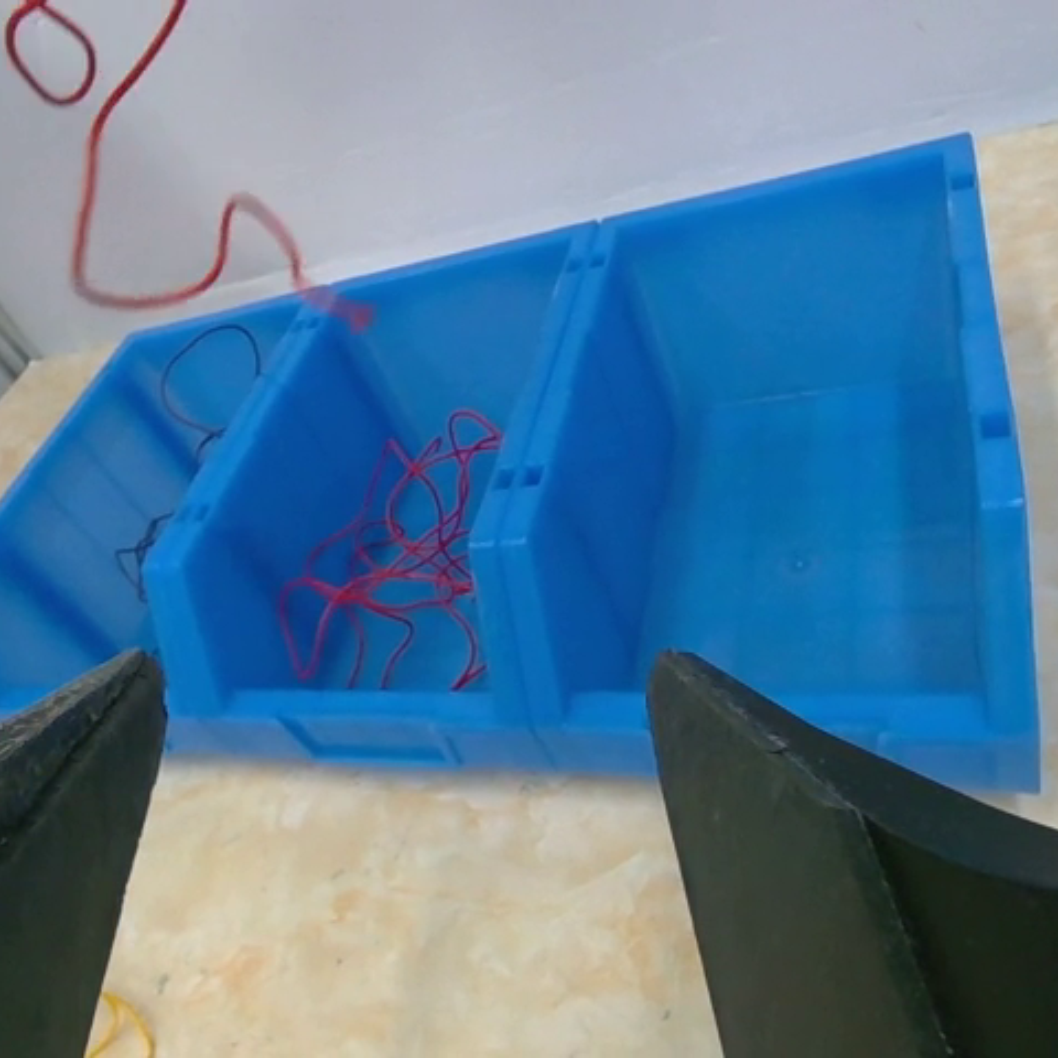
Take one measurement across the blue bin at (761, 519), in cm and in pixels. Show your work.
Actual size ≈ 15.4 cm
Opposite edges: (505, 491), (1020, 463)
Apparent size = sqrt((1020 - 505)^2 + (491 - 463)^2) = 516 px
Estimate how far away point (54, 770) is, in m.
0.104
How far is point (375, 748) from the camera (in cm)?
38.5
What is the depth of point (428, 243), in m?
0.768
